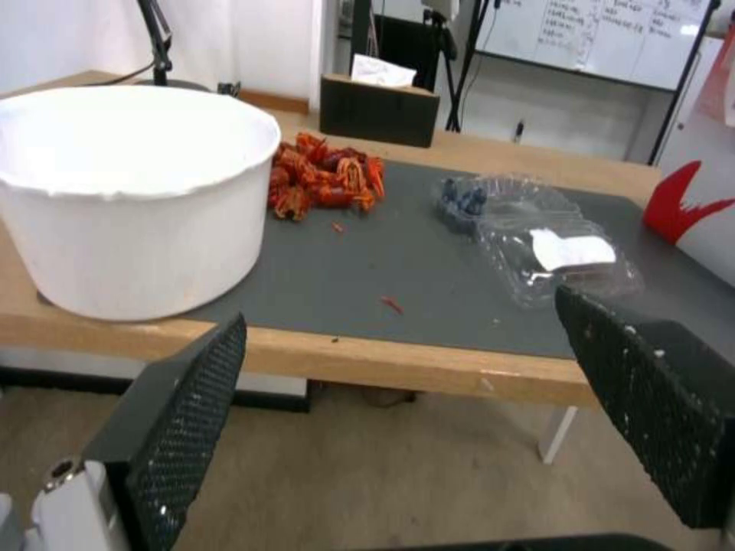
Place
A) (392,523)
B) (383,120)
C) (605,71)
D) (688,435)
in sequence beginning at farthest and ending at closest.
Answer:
(605,71), (392,523), (383,120), (688,435)

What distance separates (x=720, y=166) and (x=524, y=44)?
95.24 inches

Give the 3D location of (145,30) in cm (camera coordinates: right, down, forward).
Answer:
(-46.6, -39.9, 77.7)

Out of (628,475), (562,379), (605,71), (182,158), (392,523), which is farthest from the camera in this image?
(605,71)

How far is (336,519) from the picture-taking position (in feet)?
3.315

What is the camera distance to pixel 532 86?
295.1 cm

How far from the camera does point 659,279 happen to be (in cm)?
46.7

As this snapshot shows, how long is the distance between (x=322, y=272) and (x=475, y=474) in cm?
100.8

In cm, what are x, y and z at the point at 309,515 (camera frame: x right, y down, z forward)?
(-15.1, 47.4, 100.7)

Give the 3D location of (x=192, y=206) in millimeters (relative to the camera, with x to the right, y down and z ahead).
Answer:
(-117, -39, 252)

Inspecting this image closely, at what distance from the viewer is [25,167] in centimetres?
29.3

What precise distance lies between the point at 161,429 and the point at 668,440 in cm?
10.2

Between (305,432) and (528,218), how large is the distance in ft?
3.041

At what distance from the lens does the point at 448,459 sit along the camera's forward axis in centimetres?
119.8

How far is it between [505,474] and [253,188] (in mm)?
1164

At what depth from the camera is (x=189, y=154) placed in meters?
0.407

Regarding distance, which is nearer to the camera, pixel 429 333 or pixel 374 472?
pixel 429 333

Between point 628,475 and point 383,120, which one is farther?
point 628,475

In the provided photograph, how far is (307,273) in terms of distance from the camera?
364mm

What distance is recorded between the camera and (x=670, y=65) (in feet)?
8.739

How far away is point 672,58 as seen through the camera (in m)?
2.643

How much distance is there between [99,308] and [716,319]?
60.6 cm
